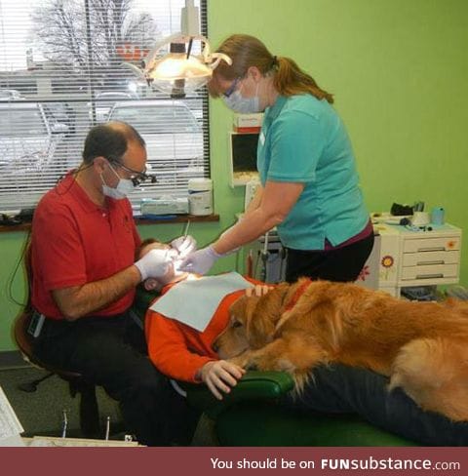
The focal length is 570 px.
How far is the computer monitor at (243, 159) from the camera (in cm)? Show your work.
Edges: (244, 132), (242, 186)
True span ≈ 29.3 cm
Span in pixels = √((244 − 242)² + (186 − 132)²) = 54 px
Distance = focal length × true span ÷ span in pixels = 570 × 29.3 ÷ 54 = 309.3 cm
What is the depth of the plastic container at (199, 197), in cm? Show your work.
Edges: (200, 178), (201, 216)
True span ≈ 20.7 cm
Span in pixels = √((201 − 200)² + (216 − 178)²) = 38 px
Distance = focal length × true span ÷ span in pixels = 570 × 20.7 ÷ 38 = 310.5 cm
